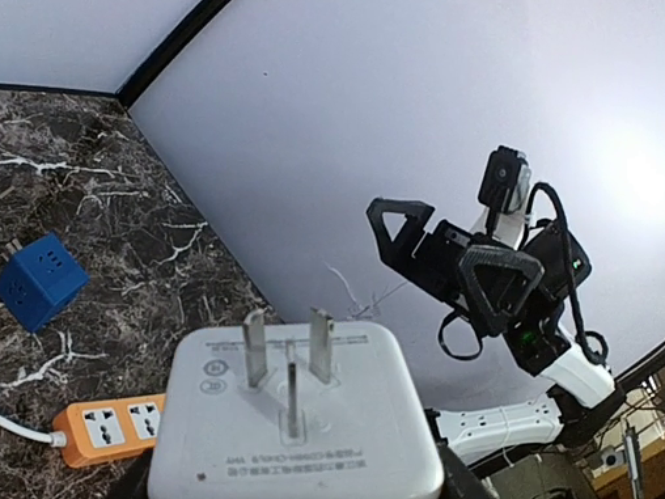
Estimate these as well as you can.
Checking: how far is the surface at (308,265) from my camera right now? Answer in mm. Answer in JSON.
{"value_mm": 796}

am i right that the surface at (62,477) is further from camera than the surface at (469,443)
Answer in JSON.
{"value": false}

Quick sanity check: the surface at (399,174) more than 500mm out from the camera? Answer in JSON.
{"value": true}

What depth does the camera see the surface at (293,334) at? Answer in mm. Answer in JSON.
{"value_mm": 108}

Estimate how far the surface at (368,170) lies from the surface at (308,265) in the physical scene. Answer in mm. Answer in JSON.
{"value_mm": 197}

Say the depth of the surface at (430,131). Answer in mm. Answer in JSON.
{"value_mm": 706}

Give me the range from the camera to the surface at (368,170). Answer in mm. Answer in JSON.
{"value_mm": 741}

